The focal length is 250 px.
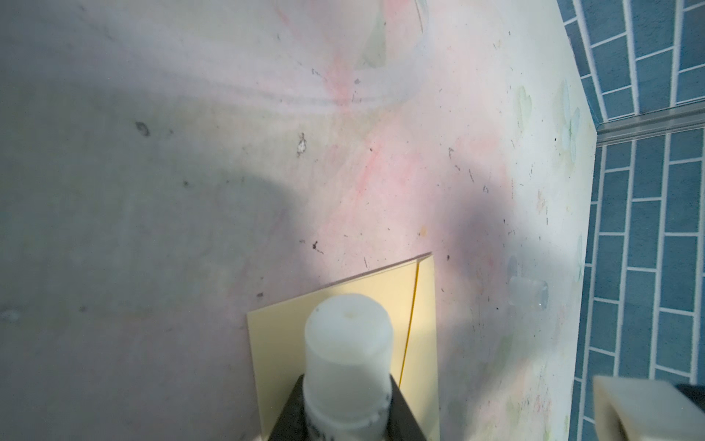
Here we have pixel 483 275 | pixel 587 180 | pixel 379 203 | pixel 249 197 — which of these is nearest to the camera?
pixel 249 197

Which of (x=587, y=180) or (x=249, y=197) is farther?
(x=587, y=180)

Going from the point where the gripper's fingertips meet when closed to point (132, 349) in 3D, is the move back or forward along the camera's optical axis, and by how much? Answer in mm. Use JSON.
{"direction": "back", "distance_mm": 28}

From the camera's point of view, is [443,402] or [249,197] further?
[443,402]

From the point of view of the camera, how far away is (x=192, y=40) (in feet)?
0.24

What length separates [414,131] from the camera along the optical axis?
13.7 cm

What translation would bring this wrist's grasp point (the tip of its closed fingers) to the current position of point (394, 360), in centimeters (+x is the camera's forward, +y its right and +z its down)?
(3.7, 2.8, 0.8)

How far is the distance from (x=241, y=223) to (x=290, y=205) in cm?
1.9

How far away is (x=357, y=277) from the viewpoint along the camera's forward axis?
115 millimetres

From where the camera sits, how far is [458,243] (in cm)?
17.1

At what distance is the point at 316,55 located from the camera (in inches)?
3.84

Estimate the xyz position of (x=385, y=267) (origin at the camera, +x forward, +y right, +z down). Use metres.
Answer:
(0.127, 0.022, 0.013)

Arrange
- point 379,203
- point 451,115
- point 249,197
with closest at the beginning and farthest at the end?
point 249,197 → point 379,203 → point 451,115

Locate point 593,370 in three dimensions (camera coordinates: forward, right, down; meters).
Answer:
(0.485, 0.494, 0.236)

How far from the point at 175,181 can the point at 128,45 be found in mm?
33

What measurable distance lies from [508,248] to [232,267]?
23.9cm

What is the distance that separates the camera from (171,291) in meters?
0.07

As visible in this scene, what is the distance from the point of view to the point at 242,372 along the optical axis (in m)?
0.08

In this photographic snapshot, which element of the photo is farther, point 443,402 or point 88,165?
point 443,402

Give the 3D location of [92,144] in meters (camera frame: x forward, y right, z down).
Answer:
(0.061, -0.062, -0.022)

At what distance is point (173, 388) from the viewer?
0.07 metres

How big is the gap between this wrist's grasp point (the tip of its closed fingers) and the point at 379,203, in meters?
0.08

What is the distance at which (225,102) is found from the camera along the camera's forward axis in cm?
7.8

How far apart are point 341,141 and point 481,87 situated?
0.14 metres

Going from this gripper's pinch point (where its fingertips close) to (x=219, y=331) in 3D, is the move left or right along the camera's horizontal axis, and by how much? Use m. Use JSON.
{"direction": "left", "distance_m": 0.039}

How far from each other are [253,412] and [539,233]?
1.091 feet

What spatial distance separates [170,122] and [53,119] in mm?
23
